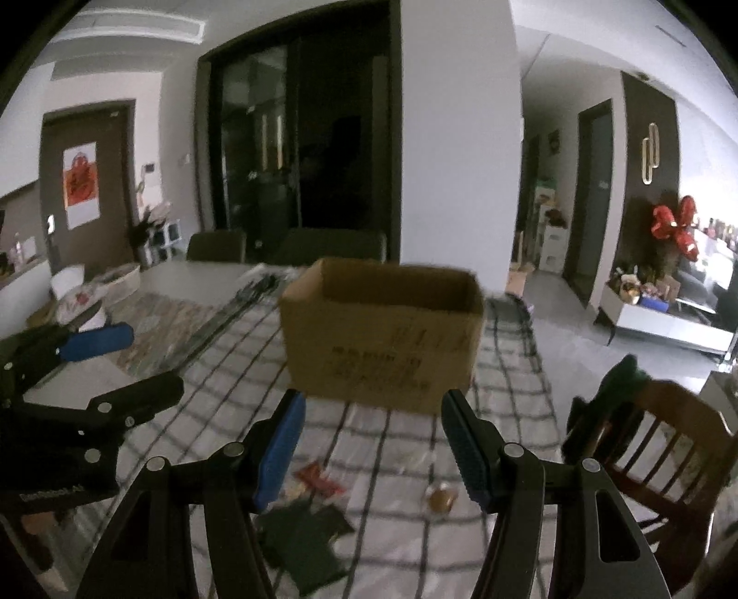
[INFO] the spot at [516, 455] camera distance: 0.07 m
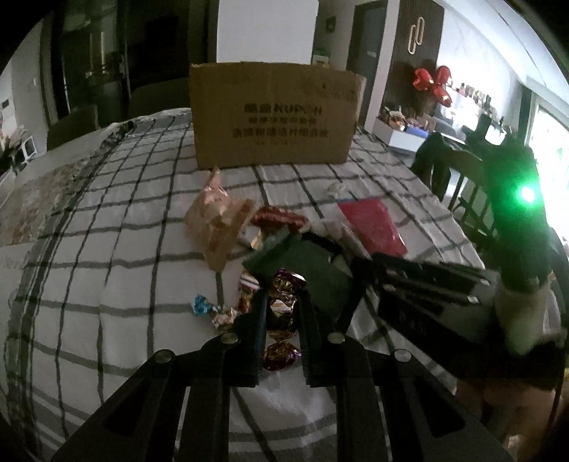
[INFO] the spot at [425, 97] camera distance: 1.71 m
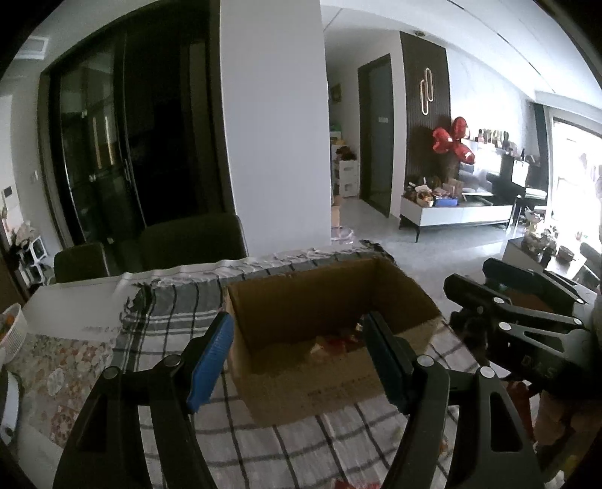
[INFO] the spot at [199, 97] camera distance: 1.06 m
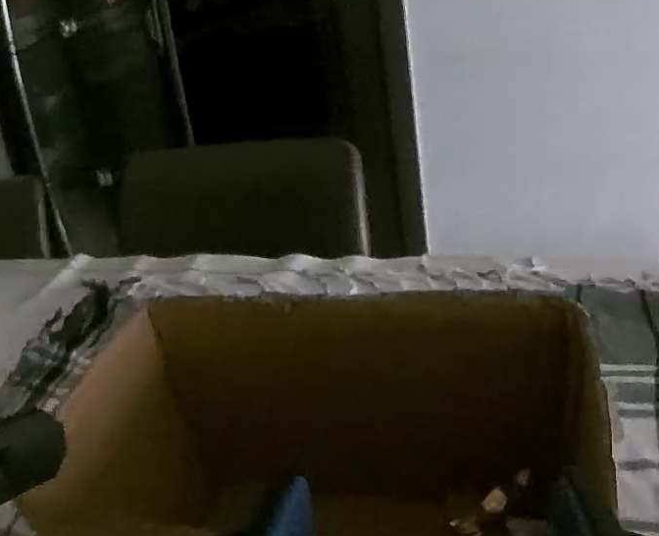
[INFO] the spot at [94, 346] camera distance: 0.60 m
